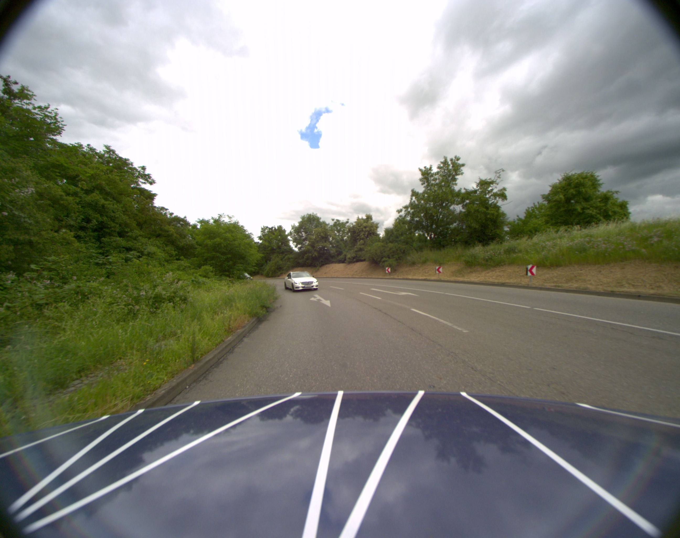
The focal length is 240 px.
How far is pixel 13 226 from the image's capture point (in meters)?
5.35

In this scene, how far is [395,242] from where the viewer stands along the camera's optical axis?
1080 inches

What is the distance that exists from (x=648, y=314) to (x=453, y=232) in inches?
777

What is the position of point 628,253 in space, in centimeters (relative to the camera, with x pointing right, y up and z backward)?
(1248, 77, -1038)

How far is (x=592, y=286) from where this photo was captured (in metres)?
10.3

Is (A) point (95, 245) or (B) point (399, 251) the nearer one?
(A) point (95, 245)

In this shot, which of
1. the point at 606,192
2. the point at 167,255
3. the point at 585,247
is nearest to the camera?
the point at 585,247

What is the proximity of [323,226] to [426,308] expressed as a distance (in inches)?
1227

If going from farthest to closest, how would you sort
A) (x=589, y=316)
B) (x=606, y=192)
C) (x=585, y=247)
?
(x=606, y=192)
(x=585, y=247)
(x=589, y=316)

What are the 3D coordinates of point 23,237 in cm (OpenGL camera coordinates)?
(-787, 84, -591)

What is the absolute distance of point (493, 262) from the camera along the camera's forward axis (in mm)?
17185

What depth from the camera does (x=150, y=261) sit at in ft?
40.5

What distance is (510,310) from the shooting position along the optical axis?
7.42m

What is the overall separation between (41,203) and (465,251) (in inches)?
929

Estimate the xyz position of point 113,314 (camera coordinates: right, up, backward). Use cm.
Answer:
(-539, -101, -565)

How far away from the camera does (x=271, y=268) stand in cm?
4384

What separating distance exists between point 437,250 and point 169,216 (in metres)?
26.4

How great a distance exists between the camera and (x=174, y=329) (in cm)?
578

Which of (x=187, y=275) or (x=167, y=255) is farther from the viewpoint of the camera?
(x=167, y=255)

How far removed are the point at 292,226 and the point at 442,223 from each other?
2722cm

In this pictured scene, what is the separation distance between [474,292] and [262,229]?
48.3 meters

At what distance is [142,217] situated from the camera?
14284mm
